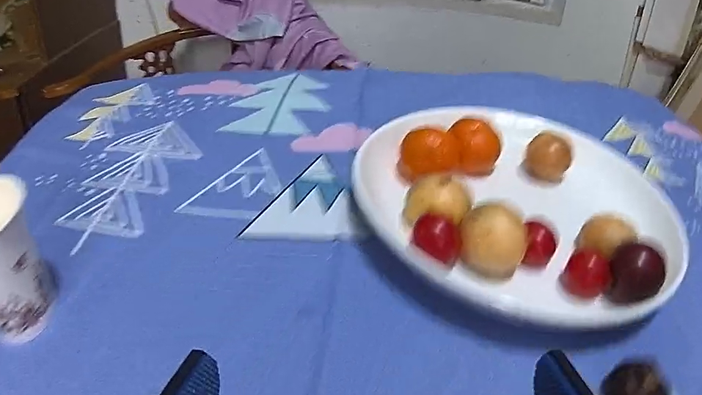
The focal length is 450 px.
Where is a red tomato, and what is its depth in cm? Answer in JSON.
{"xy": [543, 242], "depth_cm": 27.2}
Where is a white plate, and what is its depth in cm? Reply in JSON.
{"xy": [600, 180], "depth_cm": 36.9}
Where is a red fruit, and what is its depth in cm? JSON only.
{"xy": [587, 272], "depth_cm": 25.2}
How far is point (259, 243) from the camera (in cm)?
29.8
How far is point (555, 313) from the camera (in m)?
0.219
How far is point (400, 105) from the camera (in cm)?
46.1
